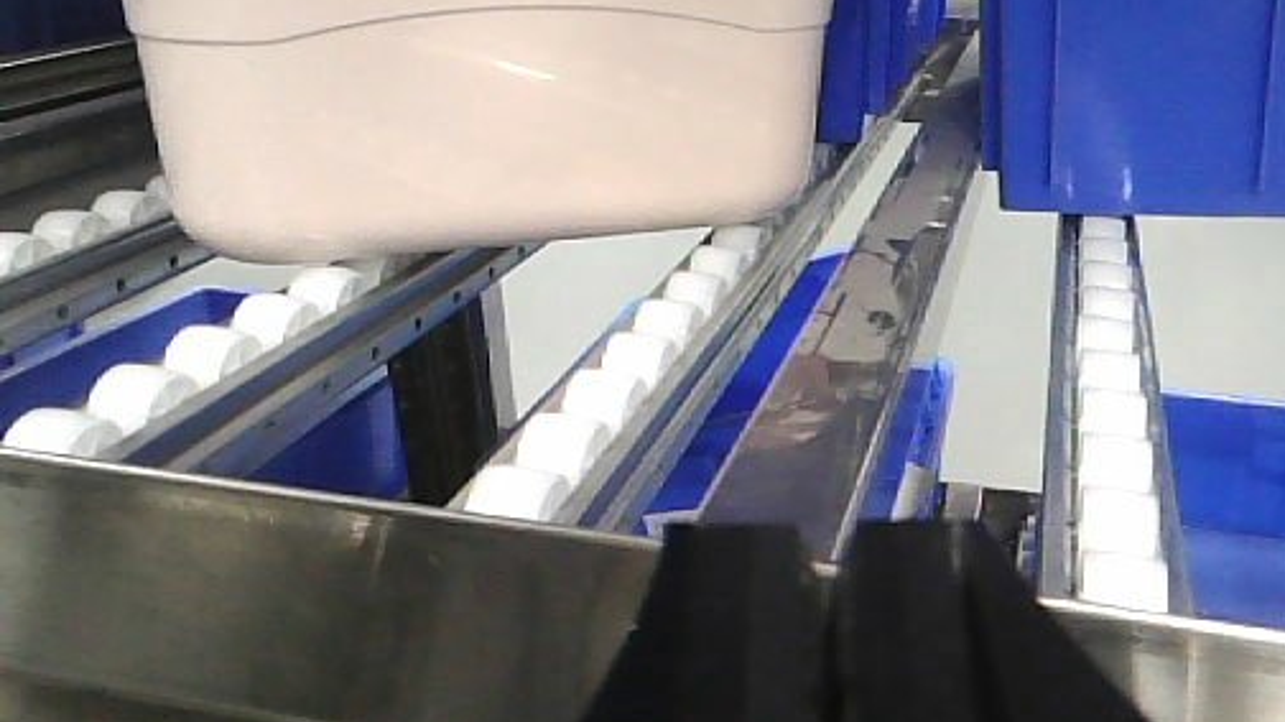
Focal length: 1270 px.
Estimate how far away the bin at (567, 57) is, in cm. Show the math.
Physical size ≈ 27.1 cm
Opposite edges: (141, 64), (821, 54)
Size in pixels = sqrt((821 - 141)^2 + (64 - 54)^2) = 680 px
Distance from the camera = focal length * physical size / size in pixels = 1270 * 27.1 / 680 = 50.6 cm
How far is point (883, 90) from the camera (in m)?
0.780
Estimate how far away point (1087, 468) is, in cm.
39.2
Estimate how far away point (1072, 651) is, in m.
0.094
